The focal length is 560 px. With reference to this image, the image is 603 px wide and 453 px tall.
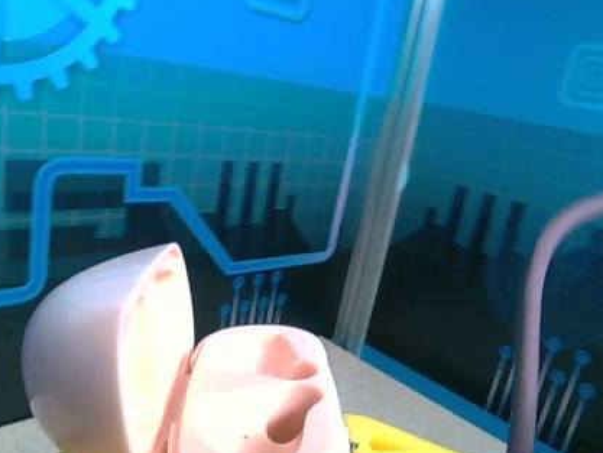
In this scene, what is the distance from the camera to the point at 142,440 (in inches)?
2.50

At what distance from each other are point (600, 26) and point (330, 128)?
0.356 meters

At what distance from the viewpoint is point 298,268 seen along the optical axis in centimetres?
86.8

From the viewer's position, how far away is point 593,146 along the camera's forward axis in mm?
734

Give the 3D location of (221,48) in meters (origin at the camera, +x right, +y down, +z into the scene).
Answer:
(-0.093, -0.206, 0.653)

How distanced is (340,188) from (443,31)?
0.914 feet

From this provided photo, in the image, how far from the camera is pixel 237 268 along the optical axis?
77.4cm

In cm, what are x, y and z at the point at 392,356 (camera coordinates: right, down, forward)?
(15.2, 21.9, 95.7)

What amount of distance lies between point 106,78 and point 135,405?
1.828 feet

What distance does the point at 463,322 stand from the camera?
865 millimetres

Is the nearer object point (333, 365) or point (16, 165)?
point (16, 165)

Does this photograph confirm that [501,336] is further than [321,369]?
Yes

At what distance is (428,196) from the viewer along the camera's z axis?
89.3 centimetres

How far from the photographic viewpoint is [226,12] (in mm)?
644

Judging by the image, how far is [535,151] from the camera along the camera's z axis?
782 millimetres

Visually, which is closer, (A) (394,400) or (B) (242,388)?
(B) (242,388)

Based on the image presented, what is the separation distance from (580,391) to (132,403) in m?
0.815
